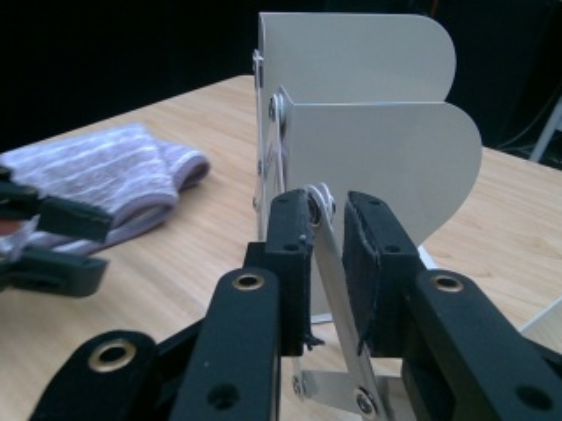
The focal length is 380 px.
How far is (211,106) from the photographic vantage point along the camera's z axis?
0.535m

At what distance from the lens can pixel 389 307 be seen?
0.078m

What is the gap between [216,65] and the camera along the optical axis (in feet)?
4.609

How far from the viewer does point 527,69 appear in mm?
1319

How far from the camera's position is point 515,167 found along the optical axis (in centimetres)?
43.3

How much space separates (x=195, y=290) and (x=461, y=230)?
233 mm

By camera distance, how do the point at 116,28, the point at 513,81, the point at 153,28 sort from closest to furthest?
the point at 116,28 → the point at 153,28 → the point at 513,81

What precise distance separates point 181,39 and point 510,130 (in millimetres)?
1294

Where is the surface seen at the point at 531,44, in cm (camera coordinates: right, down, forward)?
(87.3, -57.9, 128.9)

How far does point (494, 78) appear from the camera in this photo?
1.444 metres

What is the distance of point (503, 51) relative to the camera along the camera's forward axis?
1.391m

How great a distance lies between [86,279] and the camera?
19.8 centimetres

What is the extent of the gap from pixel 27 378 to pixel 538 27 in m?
1.623

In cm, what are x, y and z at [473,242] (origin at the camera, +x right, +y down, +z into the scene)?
(16.6, 2.8, 32.2)

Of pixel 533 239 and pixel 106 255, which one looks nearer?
pixel 106 255

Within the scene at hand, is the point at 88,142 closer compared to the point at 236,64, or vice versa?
the point at 88,142

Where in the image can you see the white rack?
[380, 149]

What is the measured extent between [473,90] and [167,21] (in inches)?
47.56
